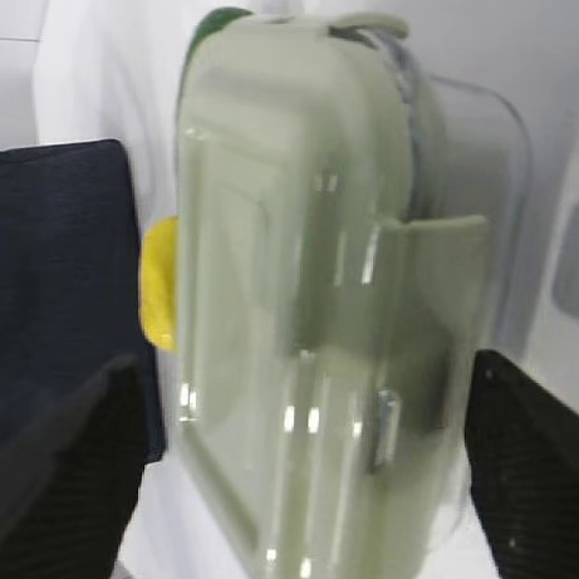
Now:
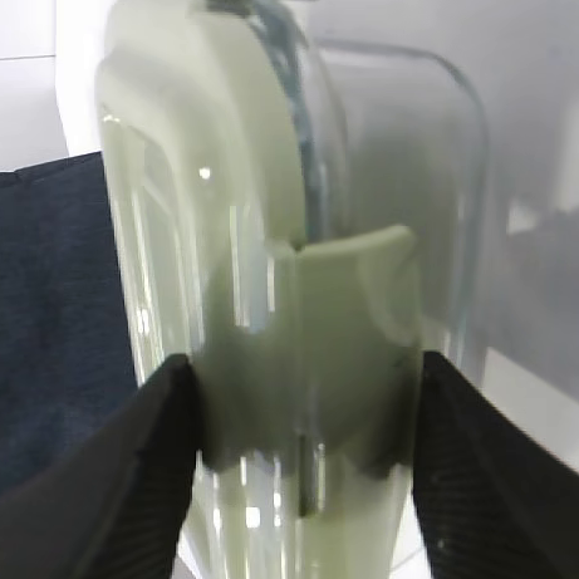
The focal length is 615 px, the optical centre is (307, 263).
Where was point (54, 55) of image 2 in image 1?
[37, 41]
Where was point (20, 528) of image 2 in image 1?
on the gripper
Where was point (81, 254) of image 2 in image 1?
[65, 238]
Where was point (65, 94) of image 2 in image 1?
[47, 80]
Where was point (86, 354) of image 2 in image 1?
[60, 336]
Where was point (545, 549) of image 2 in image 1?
on the gripper
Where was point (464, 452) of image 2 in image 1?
on the gripper
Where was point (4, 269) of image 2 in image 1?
out of view
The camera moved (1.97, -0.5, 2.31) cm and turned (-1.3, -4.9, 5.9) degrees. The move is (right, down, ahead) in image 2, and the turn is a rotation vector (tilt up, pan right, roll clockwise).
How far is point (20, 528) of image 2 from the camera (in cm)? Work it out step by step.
Same point in image 1: it moves with the camera, so can't triangulate
Estimated depth ≈ 6.7 cm
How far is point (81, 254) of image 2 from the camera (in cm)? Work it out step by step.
Same point in image 1: (65, 238)
Lens distortion: small
Without the rotation = (65, 238) rotated by (1.3, 4.9, -5.9) degrees = (122, 247)
Shift in x = 122 - 81 = 41 px
Pixels from centre = 122 - 307 = -185 px
Depth = (focal length × move right - pixels from centre × move ahead) / shift = (615 × 1.97 - (-185) × 2.31) / 41 = (1211.55 - (-427.35)) / 41 = 1638.9 / 41 = 40.0 cm
